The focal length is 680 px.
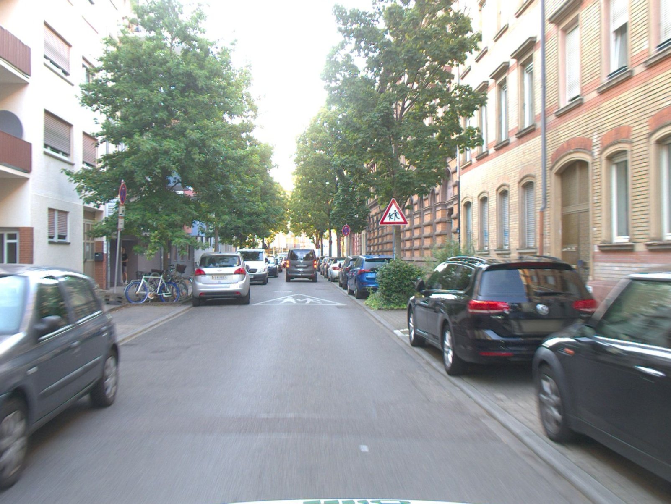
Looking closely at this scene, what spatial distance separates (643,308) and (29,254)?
1954 centimetres

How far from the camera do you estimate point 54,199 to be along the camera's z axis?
2230 cm

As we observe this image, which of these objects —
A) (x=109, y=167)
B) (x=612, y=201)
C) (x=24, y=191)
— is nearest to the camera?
(x=612, y=201)

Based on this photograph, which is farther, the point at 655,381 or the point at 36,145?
the point at 36,145

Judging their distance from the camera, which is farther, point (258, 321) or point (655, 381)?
point (258, 321)

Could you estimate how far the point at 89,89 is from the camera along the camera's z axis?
831 inches

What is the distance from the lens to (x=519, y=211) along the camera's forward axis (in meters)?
20.9

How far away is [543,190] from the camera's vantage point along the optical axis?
1880cm

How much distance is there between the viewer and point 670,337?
4.10 metres

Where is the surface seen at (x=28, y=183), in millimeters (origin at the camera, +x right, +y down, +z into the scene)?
(-9350, -1990, 20420)

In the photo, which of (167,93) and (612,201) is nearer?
(612,201)

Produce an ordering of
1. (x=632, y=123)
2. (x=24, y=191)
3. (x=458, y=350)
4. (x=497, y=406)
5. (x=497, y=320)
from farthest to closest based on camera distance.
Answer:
(x=24, y=191)
(x=632, y=123)
(x=458, y=350)
(x=497, y=320)
(x=497, y=406)

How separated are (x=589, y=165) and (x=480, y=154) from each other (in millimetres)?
9758

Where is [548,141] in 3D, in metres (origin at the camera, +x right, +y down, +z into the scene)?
(5.79, -2.85, 18.51)

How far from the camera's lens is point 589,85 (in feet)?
52.1

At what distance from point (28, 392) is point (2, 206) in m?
17.8

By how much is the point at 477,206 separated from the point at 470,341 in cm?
1849

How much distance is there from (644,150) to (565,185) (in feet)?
14.0

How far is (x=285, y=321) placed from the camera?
1580 centimetres

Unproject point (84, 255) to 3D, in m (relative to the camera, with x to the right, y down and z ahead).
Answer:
(-9.86, 0.13, 26.36)

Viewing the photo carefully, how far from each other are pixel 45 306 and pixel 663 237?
37.4 feet

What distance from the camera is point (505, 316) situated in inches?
306

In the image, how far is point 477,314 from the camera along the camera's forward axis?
7.96 meters
